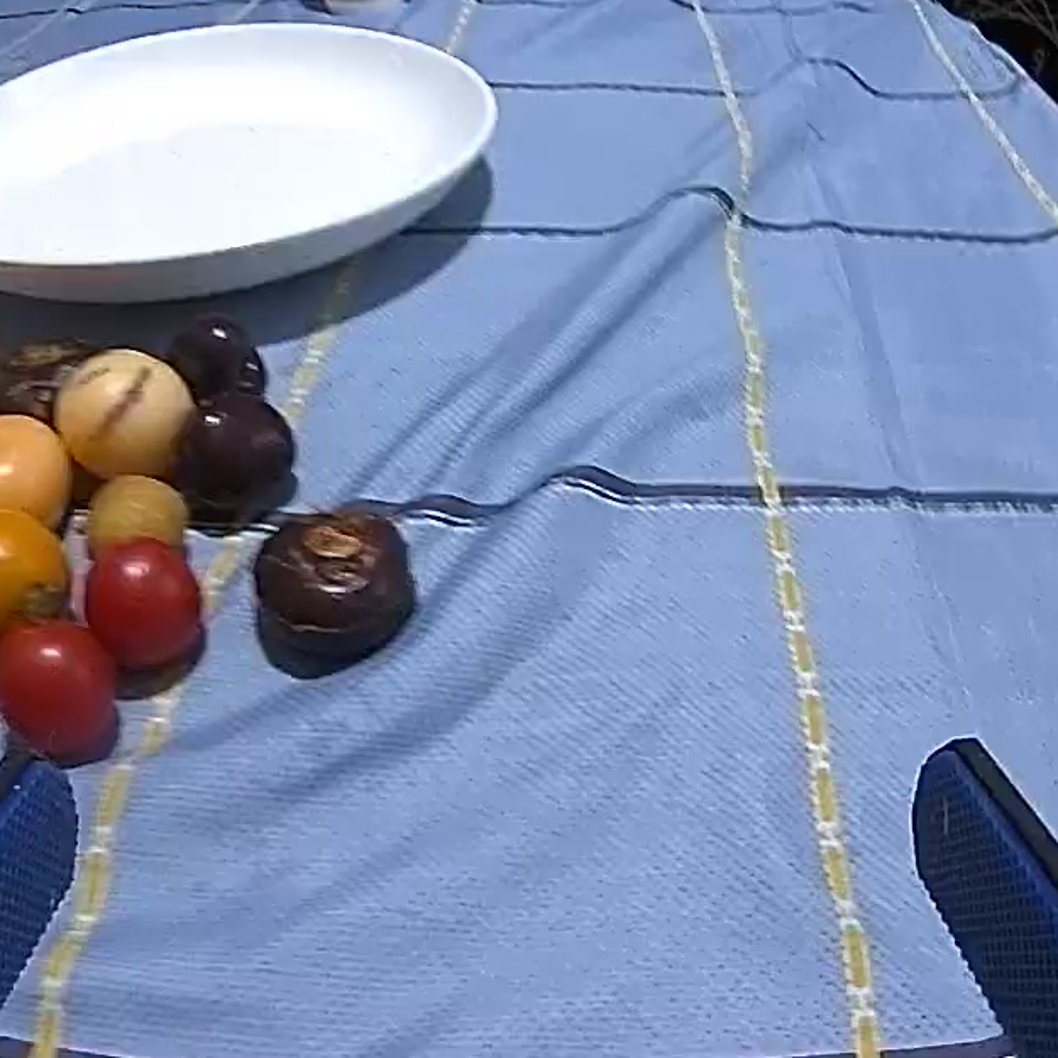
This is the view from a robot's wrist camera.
Q: The dark chestnut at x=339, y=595 would vanish from the frame earliest under a pan in which direction, left or right?
A: right
Q: Which way, right or left, is the correct direction to pan the camera to centre the dark chestnut?
A: left
